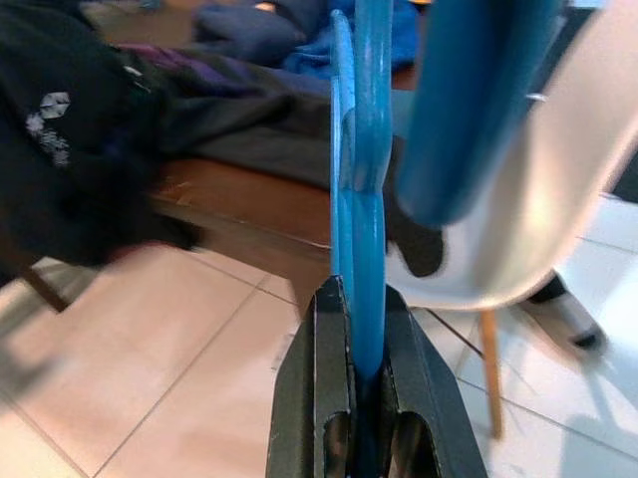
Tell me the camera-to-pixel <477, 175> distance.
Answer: approximately 0.062 m
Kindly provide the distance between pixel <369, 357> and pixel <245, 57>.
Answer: approximately 0.415 m
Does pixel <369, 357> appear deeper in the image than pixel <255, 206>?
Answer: nope
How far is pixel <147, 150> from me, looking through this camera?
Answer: approximately 0.330 m
